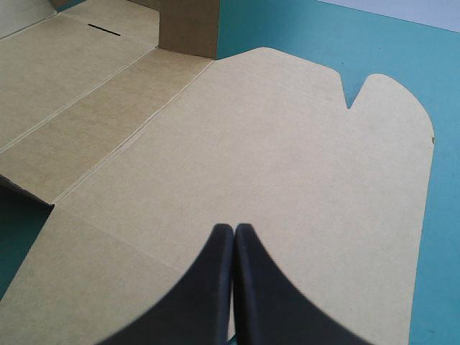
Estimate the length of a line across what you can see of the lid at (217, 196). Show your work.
Physical size ≈ 33.5 cm
Endpoints: (65, 196), (425, 196)
Apparent size = 425 − 65 = 360 px
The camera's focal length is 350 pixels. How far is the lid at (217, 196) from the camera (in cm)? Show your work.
Distance = focal length × physical size / apparent size = 350 × 33.5 / 360 = 32.6 cm
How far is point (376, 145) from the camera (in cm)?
39.8
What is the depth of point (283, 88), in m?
0.460
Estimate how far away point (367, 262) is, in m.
0.292
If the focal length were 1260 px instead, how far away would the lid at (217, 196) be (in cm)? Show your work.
Distance = focal length × physical size / apparent size = 1260 × 33.5 / 360 = 117.2 cm
